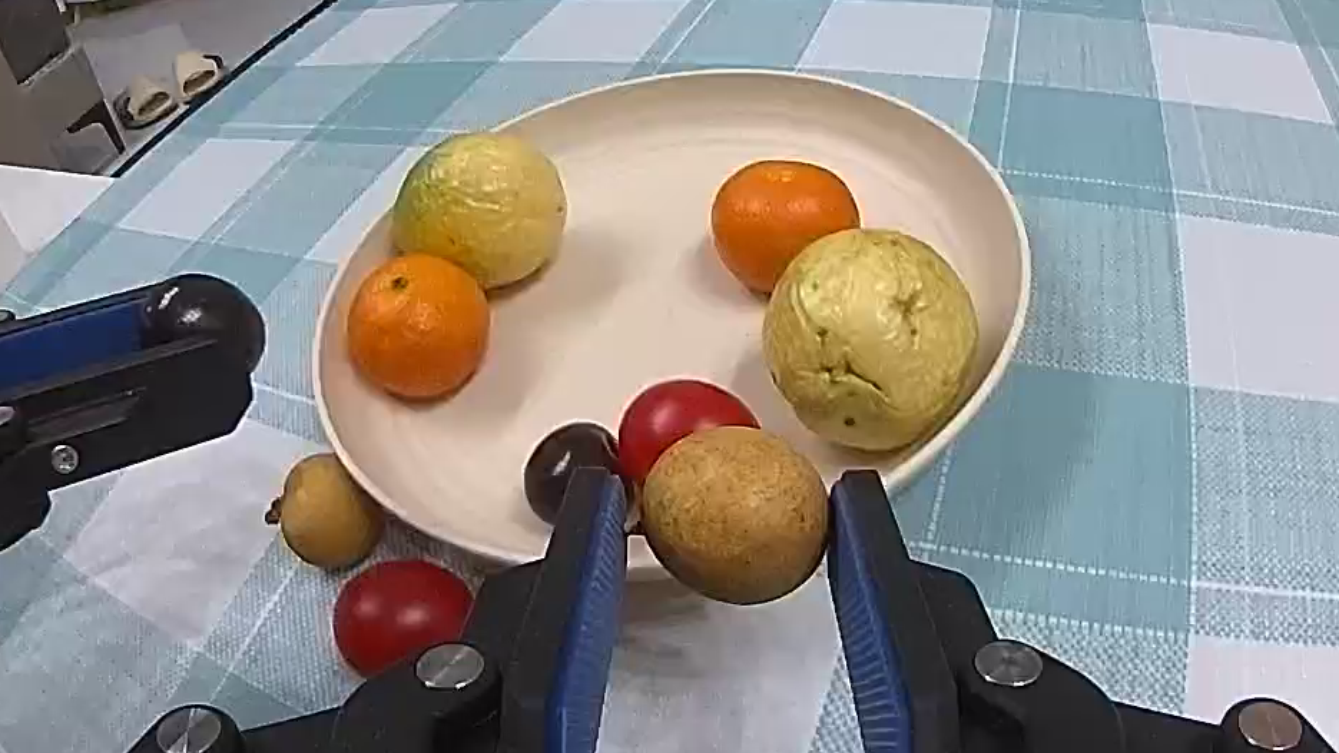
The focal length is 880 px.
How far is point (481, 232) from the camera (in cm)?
25.5
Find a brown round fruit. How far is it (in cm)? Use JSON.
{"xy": [733, 507], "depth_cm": 11.4}
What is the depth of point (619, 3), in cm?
46.1
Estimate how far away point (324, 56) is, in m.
0.481
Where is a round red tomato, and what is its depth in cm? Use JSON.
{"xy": [391, 610], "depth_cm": 16.8}
